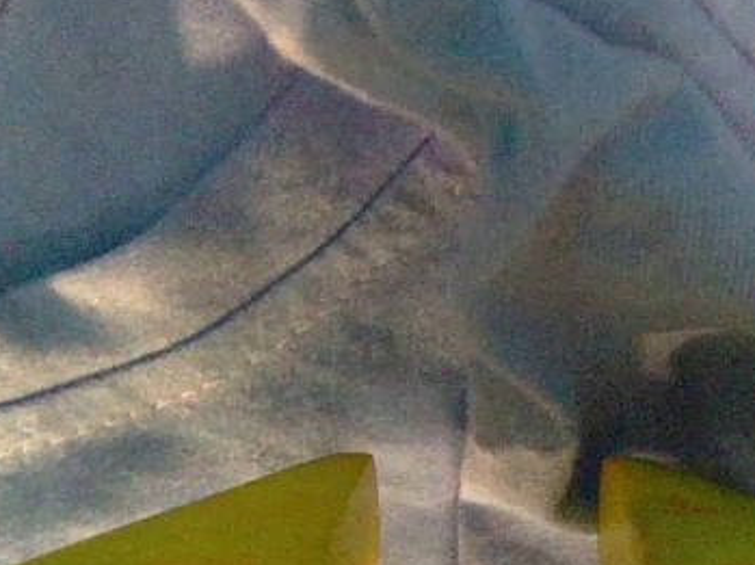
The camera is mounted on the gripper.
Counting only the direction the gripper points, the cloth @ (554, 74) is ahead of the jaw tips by one centimetre.
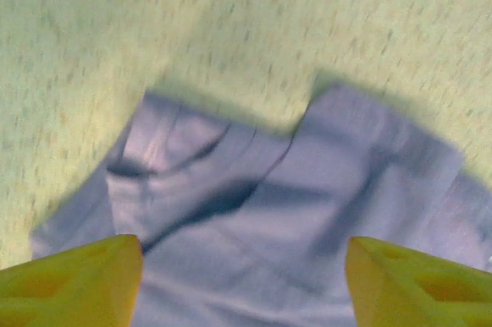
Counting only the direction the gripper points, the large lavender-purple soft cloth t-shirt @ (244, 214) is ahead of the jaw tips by ten centimetres.
